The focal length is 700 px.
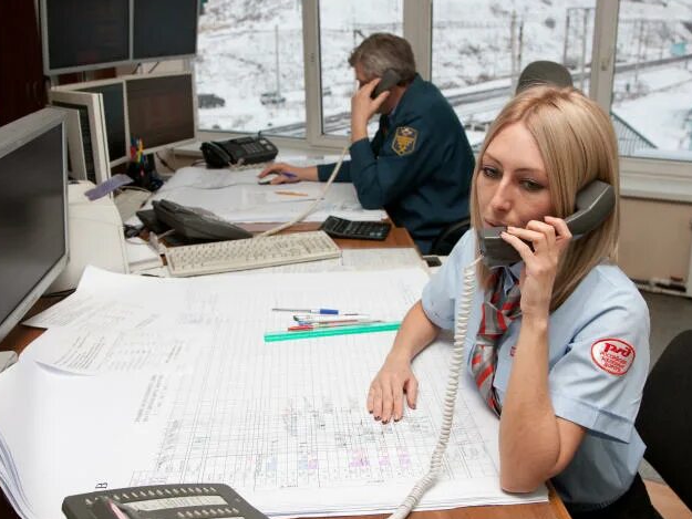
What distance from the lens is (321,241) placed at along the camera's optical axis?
1822 mm

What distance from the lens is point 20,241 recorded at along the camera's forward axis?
1237 mm

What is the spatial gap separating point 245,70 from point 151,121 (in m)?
1.59

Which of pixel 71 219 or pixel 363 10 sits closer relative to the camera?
pixel 71 219

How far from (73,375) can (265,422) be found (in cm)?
34

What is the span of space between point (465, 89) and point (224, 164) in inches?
59.7

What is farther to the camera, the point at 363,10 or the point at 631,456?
the point at 363,10

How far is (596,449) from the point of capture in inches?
39.9

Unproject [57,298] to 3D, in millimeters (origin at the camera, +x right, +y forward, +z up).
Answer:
(-609, 1476, -82)

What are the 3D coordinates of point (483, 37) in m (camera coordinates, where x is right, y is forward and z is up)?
(0.70, 3.59, 1.13)

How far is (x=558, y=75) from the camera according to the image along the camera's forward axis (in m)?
2.21

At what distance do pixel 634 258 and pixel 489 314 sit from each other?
2.47 metres

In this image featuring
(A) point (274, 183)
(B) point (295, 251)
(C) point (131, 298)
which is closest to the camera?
(C) point (131, 298)

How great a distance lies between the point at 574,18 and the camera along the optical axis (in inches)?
133

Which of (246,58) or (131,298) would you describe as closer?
(131,298)

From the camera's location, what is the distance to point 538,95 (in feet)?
3.34

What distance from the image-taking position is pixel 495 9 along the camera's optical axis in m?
3.52

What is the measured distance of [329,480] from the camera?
0.87 m

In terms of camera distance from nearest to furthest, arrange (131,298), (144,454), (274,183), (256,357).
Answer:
(144,454) < (256,357) < (131,298) < (274,183)

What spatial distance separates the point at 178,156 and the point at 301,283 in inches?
107

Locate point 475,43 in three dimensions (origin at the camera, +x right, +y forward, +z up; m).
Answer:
(0.66, 3.61, 1.11)

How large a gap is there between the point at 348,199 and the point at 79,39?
1.05m

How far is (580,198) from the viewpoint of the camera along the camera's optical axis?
3.23 feet
